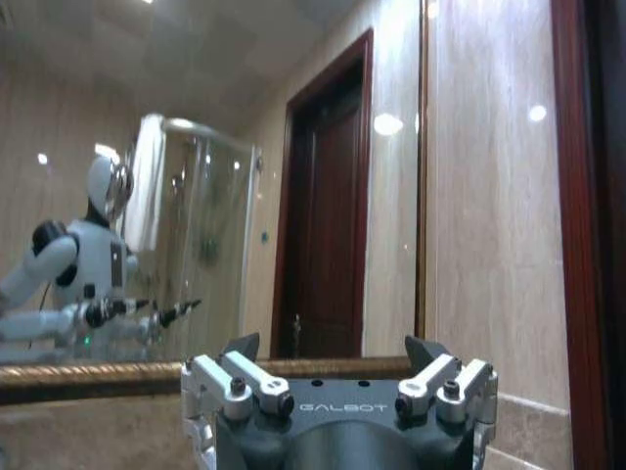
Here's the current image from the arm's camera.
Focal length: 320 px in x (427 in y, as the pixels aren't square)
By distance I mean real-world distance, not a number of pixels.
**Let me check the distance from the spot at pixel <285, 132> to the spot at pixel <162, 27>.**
Around 123.3 cm.

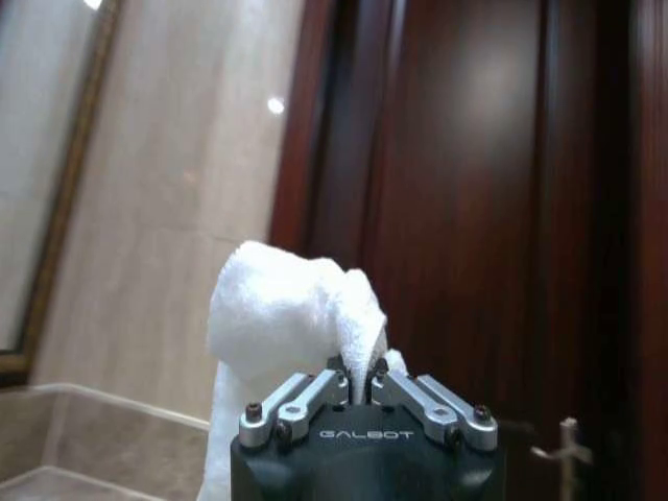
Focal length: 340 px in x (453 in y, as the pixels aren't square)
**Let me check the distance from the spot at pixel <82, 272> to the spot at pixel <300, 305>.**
Around 80.2 cm.

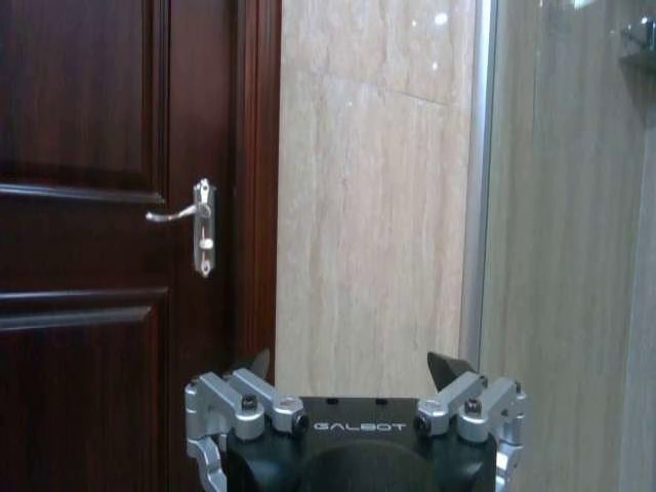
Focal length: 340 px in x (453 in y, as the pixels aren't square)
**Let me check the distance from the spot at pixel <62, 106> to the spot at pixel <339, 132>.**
Around 50.5 cm.

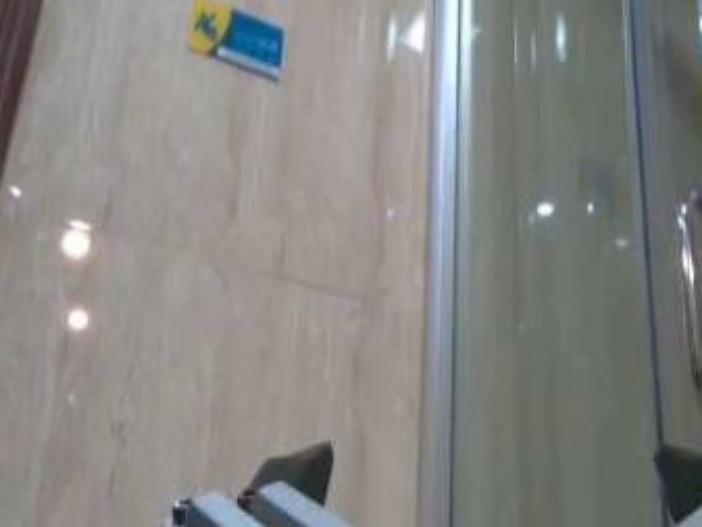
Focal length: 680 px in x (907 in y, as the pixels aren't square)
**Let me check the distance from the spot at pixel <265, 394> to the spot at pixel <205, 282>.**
Around 12.0 cm.

